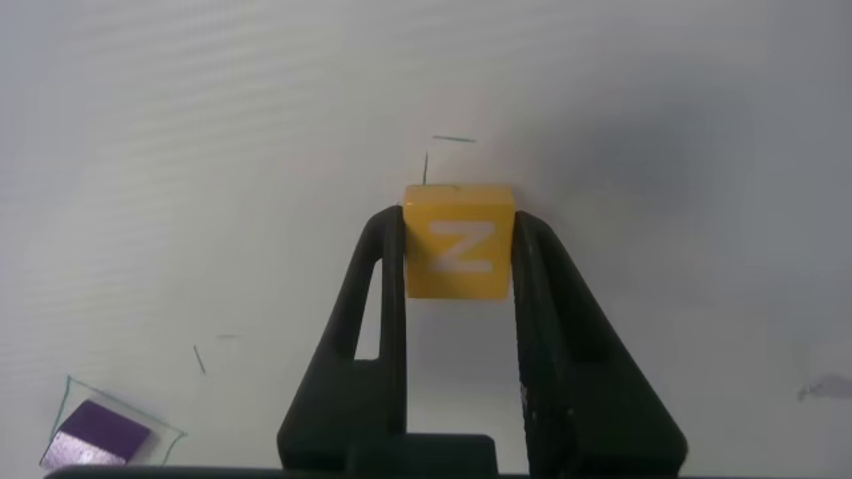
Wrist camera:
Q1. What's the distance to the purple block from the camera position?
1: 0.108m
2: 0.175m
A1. 2

